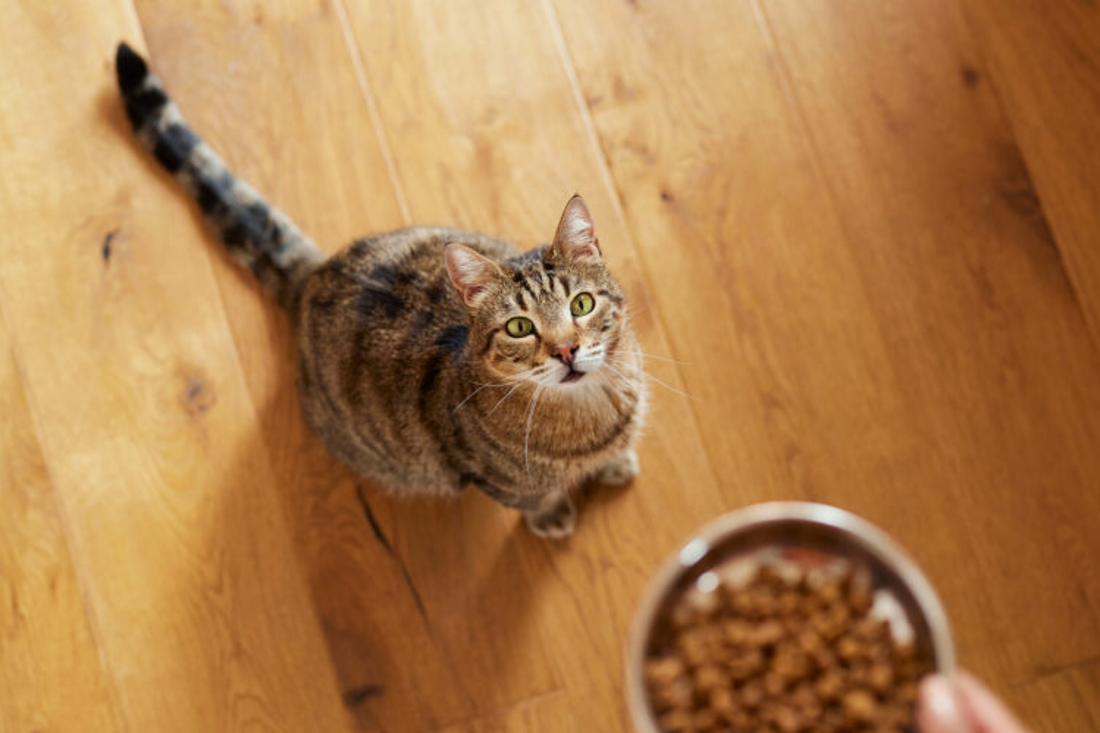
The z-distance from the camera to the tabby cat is one hundred two centimetres.
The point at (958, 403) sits one hundred seventeen centimetres from the camera.
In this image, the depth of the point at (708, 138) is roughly one hundred twenty centimetres.
